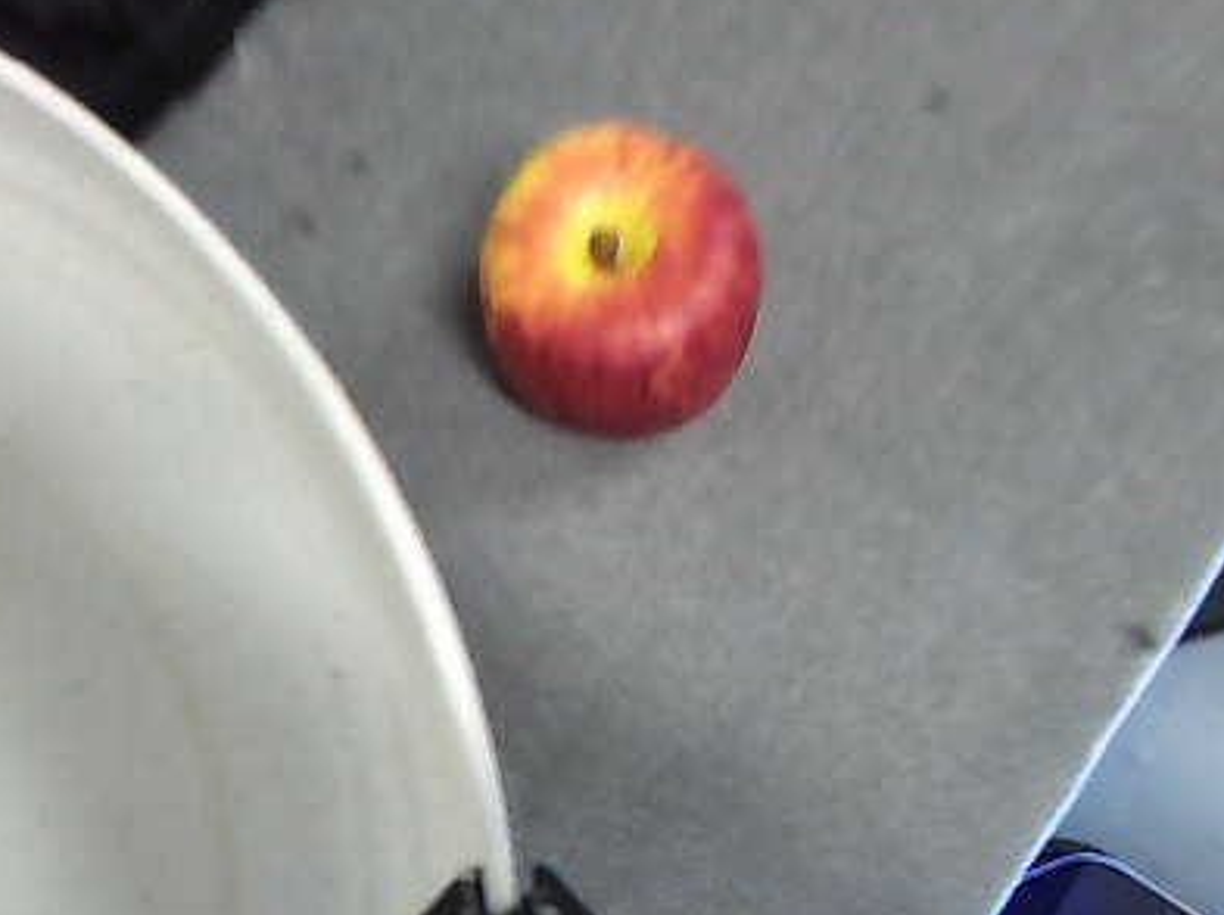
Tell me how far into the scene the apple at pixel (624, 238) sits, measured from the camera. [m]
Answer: 0.358 metres
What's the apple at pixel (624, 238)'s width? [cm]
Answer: 7.3 centimetres
